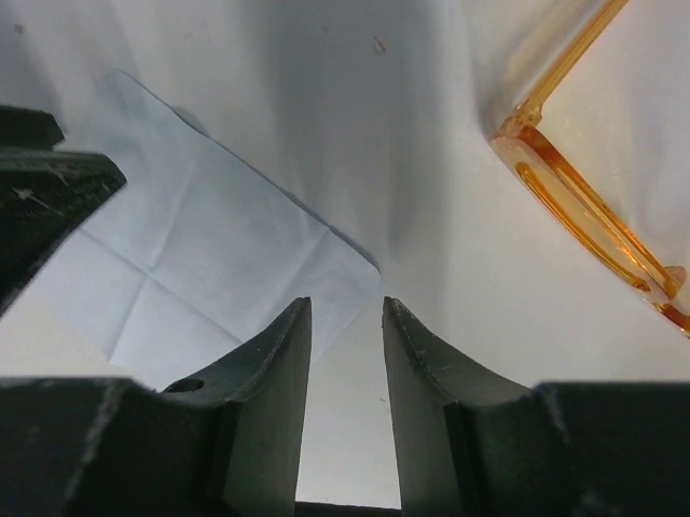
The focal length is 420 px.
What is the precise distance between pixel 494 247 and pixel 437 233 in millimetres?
21

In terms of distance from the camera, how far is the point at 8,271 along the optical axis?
130 mm

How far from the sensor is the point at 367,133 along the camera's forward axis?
0.15 m

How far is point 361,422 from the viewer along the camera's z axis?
0.20 metres

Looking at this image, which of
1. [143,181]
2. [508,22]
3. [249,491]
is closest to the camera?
[249,491]

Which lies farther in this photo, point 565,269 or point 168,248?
point 168,248

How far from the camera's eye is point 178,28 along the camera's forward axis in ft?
0.49

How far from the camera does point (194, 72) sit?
6.04 inches

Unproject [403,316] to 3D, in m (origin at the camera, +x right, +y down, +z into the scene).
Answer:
(0.016, 0.016, 0.123)

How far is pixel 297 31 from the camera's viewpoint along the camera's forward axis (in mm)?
140

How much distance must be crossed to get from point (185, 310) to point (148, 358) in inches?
1.63

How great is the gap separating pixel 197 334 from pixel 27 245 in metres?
0.08

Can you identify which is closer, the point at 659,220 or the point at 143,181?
the point at 659,220

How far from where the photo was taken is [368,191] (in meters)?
0.15

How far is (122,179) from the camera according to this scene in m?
0.15

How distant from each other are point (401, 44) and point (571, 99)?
5.5cm

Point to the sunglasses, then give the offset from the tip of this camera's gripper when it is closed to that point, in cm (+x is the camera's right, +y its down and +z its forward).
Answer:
[582, 206], offset (6.1, -3.1, -4.1)

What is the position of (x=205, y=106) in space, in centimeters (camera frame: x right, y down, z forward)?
(-5.4, -5.8, 15.7)
